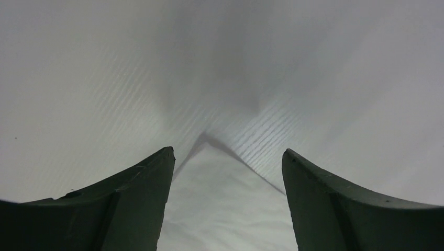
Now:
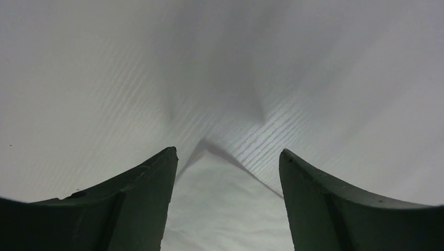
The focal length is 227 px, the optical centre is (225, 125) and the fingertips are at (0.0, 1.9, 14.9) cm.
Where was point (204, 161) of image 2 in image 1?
[205, 154]
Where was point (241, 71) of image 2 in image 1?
[239, 67]
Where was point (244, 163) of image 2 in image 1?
[242, 156]
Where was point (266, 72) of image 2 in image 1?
[263, 69]
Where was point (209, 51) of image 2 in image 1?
[209, 48]
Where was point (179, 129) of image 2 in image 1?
[181, 122]
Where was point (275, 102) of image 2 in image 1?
[271, 97]
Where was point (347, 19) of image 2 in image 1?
[338, 18]
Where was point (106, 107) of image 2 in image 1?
[110, 101]
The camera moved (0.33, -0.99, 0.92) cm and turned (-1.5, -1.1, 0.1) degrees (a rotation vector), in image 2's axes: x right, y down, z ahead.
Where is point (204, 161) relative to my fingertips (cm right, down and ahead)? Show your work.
In image 1: (205, 154)
Lens distortion: small
Without the rotation = (205, 154) rotated by (1.5, 1.1, -0.1) degrees = (209, 148)
Disparity in y = 148 - 161 = -13 px
Pixels from centre = 148 - 125 = 23 px
Depth = (focal length * move down - pixels from centre * move ahead) / disparity = (227 * (-0.99) - 23 * 0.92) / (-13) = (-224.73 - 21.16) / (-13) = -245.89 / (-13) = 18.9 cm
Right of the camera = (x - centre x) * depth / focal length = (204 - 225) * 18.9 / 227 = -1.7 cm
Down from the camera = (y - centre y) * depth / focal length = (161 - 125) * 18.9 / 227 = 3.0 cm
From the fingertips = (right, down, depth) - fingertips = (-1.7, 3.0, 18.9) - (0.0, 1.9, 14.9) = (-1.7, 1.1, 4.0) cm
If I closed now, would that point be between the fingertips? no
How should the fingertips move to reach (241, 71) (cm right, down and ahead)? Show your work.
In image 1: (239, 67)
Lens distortion: small
Without the rotation = (239, 67) rotated by (1.5, 1.1, -0.1) degrees = (243, 61)
Disparity in y = 61 - 71 = -10 px
Pixels from centre = 61 - 125 = -64 px
Depth = (focal length * move down - pixels from centre * move ahead) / disparity = (227 * (-0.99) - (-64) * 0.92) / (-10) = (-224.73 - (-58.88)) / (-10) = -165.85 / (-10) = 16.6 cm
Right of the camera = (x - centre x) * depth / focal length = (241 - 225) * 16.6 / 227 = 1.2 cm
Down from the camera = (y - centre y) * depth / focal length = (71 - 125) * 16.6 / 227 = -3.9 cm
From the fingertips = (right, down, depth) - fingertips = (1.2, -3.9, 16.6) - (0.0, 1.9, 14.9) = (1.2, -5.8, 1.7) cm
If I closed now, would that point be between the fingertips? no
